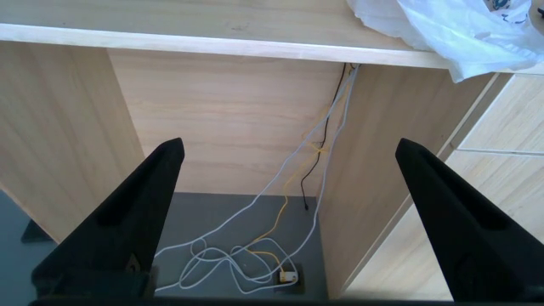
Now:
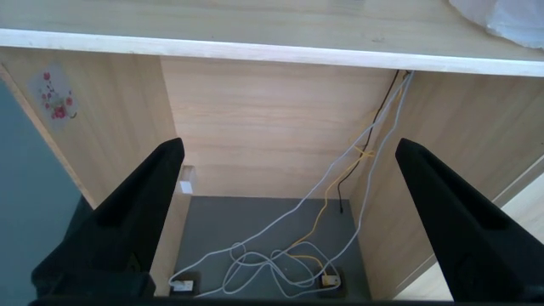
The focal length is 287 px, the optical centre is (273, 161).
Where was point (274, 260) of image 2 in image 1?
[233, 256]
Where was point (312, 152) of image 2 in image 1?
[271, 148]
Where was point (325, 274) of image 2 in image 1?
[281, 270]
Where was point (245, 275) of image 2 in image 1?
[202, 271]
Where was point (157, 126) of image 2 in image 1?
[104, 119]
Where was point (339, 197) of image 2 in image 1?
[303, 194]
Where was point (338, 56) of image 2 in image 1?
[173, 40]
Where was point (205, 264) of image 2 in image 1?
[161, 259]
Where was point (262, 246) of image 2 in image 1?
[222, 241]
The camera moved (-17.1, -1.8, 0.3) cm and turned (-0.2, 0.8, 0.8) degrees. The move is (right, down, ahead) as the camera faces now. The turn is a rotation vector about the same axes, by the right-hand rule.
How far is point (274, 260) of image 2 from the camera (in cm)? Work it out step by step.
In image 1: (233, 256)
Lens distortion: small
With the camera's turn undone = (233, 256) rotated by (0.2, -0.8, -0.8) degrees = (230, 256)
Disparity in x = 230 - 274 = -44 px
Pixels from centre = 230 - 273 = -43 px
Depth = (focal length * move right - pixels from centre * move ahead) / disparity = (287 * (-17.1) - (-43) * 0.3) / (-44) = (-4907.7 - (-12.9)) / (-44) = -4894.8 / (-44) = 111.2 cm
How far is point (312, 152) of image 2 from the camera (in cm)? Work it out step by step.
In image 1: (271, 148)
Lens distortion: small
With the camera's turn undone = (271, 148) rotated by (0.2, -0.8, -0.8) degrees = (267, 147)
Disparity in x = 267 - 312 = -45 px
Pixels from centre = 267 - 273 = -6 px
Depth = (focal length * move right - pixels from centre * move ahead) / disparity = (287 * (-17.1) - (-6) * 0.3) / (-45) = (-4907.7 - (-1.8)) / (-45) = -4905.9 / (-45) = 109.0 cm
